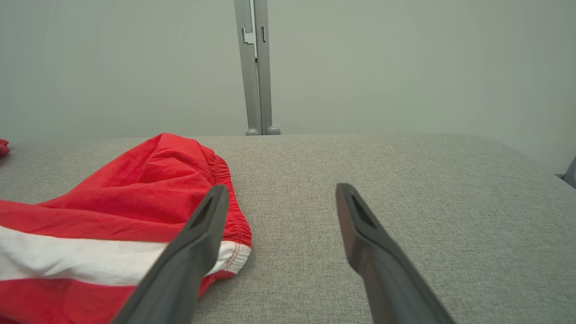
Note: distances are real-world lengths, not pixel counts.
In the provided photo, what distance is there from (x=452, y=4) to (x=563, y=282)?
0.58 meters

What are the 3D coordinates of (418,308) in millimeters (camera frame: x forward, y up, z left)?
(62, -34, -30)

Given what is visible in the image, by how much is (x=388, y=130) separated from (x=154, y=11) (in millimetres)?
635

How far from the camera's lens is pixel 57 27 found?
58.5 cm

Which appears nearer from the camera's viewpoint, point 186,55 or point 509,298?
point 509,298

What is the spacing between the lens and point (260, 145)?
0.39 meters

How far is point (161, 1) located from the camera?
57.5cm

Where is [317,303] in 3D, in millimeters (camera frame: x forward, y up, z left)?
(190, -100, -21)

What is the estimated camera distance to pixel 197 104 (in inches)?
27.40

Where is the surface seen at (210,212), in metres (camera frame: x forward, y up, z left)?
(0.092, -0.017, 0.027)

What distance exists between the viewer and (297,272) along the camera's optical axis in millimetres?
209

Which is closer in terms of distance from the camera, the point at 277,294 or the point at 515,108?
the point at 277,294

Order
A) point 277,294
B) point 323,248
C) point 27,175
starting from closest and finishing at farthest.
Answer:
point 277,294, point 323,248, point 27,175

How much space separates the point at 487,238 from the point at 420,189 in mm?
75

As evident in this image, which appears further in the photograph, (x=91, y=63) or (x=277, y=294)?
(x=91, y=63)

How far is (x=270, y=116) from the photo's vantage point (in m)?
0.72

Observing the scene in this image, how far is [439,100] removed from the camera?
27.66 inches

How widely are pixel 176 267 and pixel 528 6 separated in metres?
0.84

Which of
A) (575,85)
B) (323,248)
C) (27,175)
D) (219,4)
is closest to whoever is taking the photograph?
(323,248)

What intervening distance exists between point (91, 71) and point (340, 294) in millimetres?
760

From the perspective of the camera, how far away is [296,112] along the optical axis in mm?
717

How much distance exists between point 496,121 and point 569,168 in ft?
1.10

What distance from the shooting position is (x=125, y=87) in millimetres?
665
